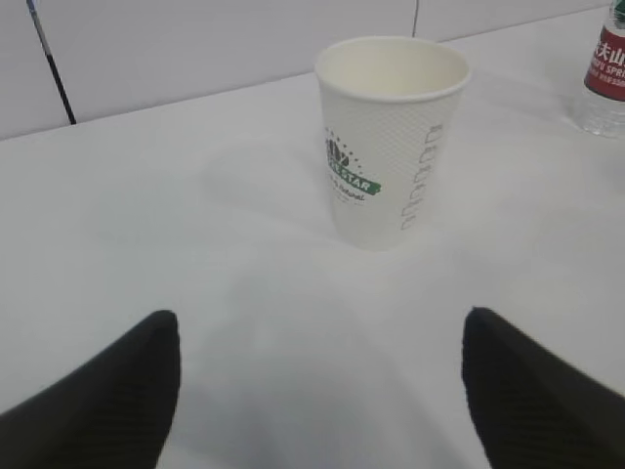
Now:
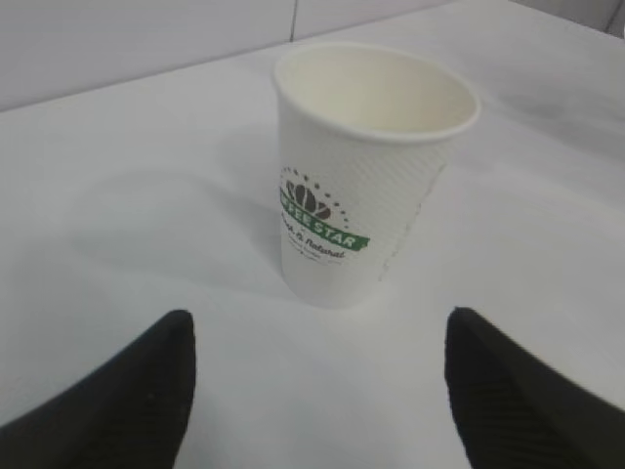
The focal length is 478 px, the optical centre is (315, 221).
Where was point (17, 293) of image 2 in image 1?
[119, 237]
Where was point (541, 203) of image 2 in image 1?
[584, 223]
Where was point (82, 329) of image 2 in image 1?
[152, 264]
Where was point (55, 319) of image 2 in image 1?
[137, 255]
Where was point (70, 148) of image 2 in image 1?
[182, 153]
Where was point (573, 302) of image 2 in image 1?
[579, 306]
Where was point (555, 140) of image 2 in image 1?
out of view
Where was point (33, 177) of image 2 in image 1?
[152, 170]
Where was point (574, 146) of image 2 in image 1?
out of view
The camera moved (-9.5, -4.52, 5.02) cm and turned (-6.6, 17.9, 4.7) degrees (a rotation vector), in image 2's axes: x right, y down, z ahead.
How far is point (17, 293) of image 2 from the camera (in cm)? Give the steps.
Match in image 1: (119, 237)
Lens distortion: small
With the camera's turn undone = (119, 237) rotated by (6.6, -17.9, -4.7) degrees = (-89, 205)
Disparity in x = -89 - 17 = -106 px
Pixels from centre = -89 - 315 = -404 px
Depth = (focal length * move right - pixels from centre * move ahead) / disparity = (478 * (-9.5) - (-404) * 5.02) / (-106) = (-4541 - (-2028.08)) / (-106) = -2512.92 / (-106) = 23.7 cm
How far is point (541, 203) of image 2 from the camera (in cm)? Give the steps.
Match in image 1: (584, 223)
Lens distortion: small
With the camera's turn undone = (584, 223) rotated by (6.6, -17.9, -4.7) degrees = (411, 156)
Disparity in x = 411 - 541 = -130 px
Pixels from centre = 411 - 315 = 96 px
Depth = (focal length * move right - pixels from centre * move ahead) / disparity = (478 * (-9.5) - 96 * 5.02) / (-130) = (-4541 - 481.92) / (-130) = -5022.92 / (-130) = 38.6 cm
